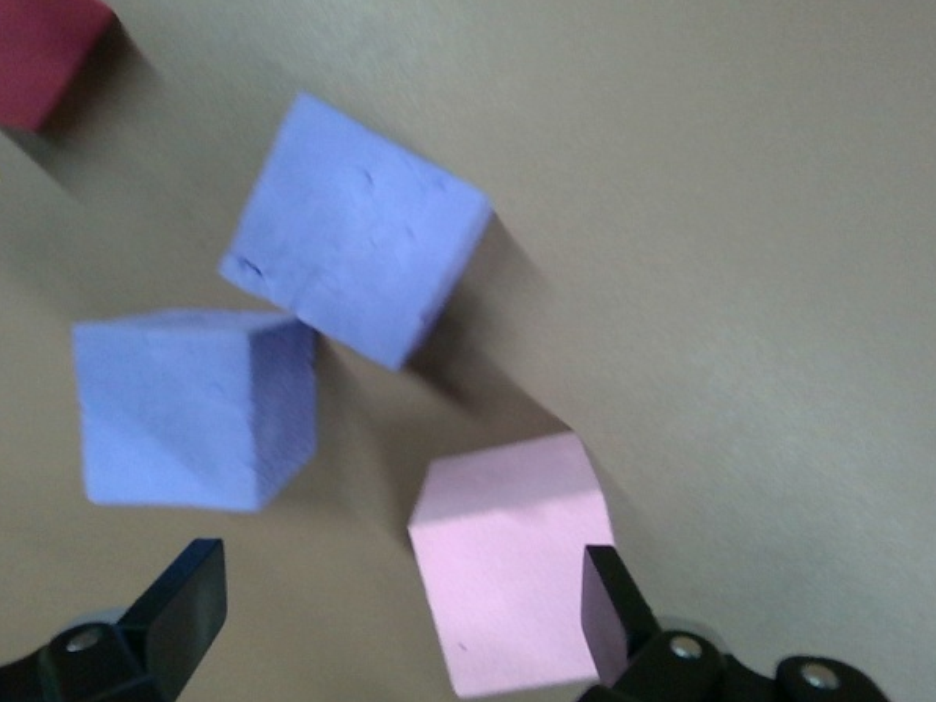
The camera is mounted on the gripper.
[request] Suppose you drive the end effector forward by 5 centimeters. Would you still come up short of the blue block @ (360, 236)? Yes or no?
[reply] no
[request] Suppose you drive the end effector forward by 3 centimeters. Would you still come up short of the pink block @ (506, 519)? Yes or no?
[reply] no
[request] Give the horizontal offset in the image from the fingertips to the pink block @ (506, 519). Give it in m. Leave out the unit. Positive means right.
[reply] 0.03
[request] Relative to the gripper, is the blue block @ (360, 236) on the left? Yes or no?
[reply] yes
